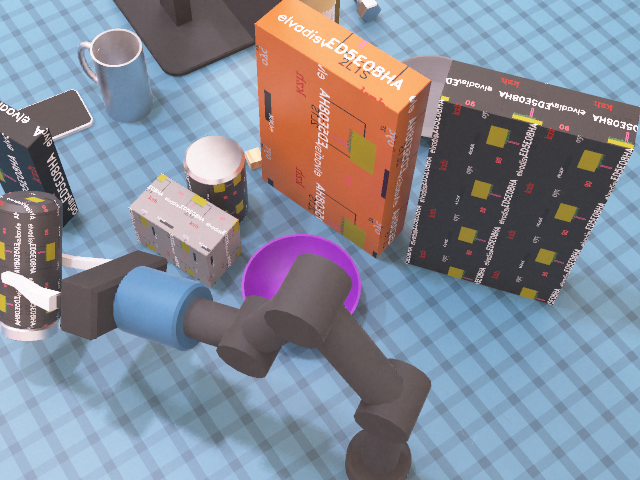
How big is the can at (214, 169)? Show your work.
Physical size ≈ 8.6 cm
Endpoints: (212, 135), (217, 206)
Size in pixels = √((217 - 212)² + (206 - 135)²) = 71 px
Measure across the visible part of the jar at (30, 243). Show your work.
Physical size ≈ 16.2 cm
Endpoints: (30, 341), (31, 191)
Size in pixels = √((31 - 30)² + (341 - 191)²) = 150 px
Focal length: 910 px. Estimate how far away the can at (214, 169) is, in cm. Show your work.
Distance = focal length × physical size / size in pixels = 910 × 8.6 / 71 = 110.2 cm
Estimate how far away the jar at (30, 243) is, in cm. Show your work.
Distance = focal length × physical size / size in pixels = 910 × 16.2 / 150 = 98.3 cm
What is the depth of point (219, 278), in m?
1.129
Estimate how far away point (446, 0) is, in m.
1.394
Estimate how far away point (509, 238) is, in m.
1.033
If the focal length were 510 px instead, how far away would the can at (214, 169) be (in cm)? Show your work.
Distance = focal length × physical size / size in pixels = 510 × 8.6 / 71 = 61.8 cm
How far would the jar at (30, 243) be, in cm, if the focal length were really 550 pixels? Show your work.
Distance = focal length × physical size / size in pixels = 550 × 16.2 / 150 = 59.4 cm
